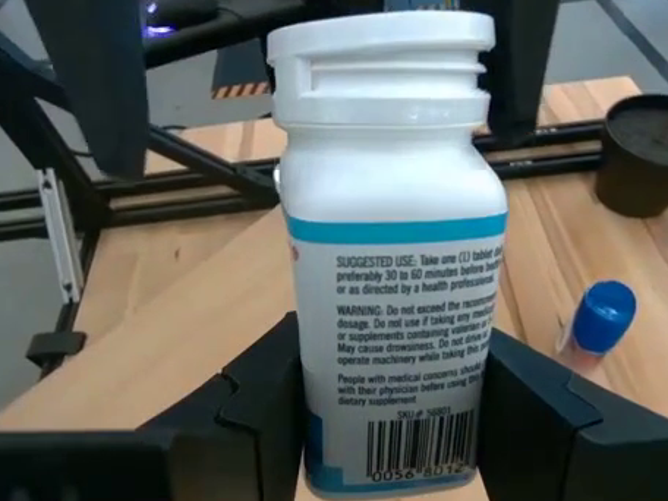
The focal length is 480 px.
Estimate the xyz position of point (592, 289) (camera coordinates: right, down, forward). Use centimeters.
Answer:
(21.9, 3.3, 39.7)

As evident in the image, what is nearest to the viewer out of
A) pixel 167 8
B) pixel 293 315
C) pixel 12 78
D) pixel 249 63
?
pixel 293 315

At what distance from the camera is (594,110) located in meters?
0.660

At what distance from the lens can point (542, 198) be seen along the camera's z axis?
576 millimetres

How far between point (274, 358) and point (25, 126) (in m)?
0.524

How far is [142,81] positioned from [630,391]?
48.5cm

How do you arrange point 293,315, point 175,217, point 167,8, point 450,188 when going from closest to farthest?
point 450,188
point 293,315
point 175,217
point 167,8

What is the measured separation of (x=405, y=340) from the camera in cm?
7.9

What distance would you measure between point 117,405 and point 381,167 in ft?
1.407

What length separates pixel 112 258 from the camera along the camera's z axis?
587 mm

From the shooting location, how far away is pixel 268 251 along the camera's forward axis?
20.01 inches

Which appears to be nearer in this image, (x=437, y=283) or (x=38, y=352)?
(x=437, y=283)

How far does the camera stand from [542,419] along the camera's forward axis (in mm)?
68

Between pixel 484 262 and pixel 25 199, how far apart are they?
2.324 ft

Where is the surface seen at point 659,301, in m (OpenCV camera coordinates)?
(0.334, 0.052, 0.477)

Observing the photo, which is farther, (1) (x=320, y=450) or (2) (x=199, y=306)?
(2) (x=199, y=306)

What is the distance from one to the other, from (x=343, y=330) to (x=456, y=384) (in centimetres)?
2.3

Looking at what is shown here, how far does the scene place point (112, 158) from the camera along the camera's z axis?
3.21 inches

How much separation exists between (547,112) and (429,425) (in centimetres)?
69.0

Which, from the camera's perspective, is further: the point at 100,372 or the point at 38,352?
the point at 38,352

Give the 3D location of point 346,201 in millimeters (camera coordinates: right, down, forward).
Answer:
(2, -7, 72)

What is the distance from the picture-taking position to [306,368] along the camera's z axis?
0.274 ft

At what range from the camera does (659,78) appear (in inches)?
82.51
